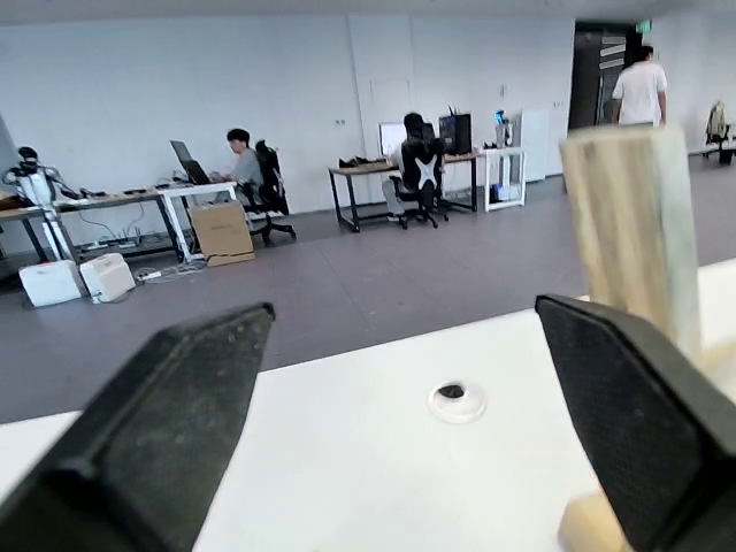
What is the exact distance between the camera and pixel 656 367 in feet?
0.19

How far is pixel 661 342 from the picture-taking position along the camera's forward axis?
63mm

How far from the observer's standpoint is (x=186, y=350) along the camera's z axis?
63 millimetres

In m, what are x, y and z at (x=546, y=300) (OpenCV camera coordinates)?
(0.044, 0.002, 0.092)

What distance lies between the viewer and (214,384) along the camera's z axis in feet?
0.23

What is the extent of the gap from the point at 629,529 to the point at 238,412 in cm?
8.1

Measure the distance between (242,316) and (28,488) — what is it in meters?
0.05

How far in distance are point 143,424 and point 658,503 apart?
0.272ft

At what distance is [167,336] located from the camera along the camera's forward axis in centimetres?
6.5

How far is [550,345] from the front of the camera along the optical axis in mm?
90

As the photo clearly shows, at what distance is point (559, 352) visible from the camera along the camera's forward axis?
86mm

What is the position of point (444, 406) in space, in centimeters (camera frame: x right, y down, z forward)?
(6.1, 11.0, 34.1)

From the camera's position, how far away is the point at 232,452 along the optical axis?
76 millimetres

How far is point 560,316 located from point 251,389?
0.08m

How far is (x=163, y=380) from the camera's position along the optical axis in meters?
0.06

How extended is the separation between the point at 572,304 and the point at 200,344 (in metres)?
0.08

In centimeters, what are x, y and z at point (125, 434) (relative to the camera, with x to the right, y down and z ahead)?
(-3.7, 2.0, 5.0)
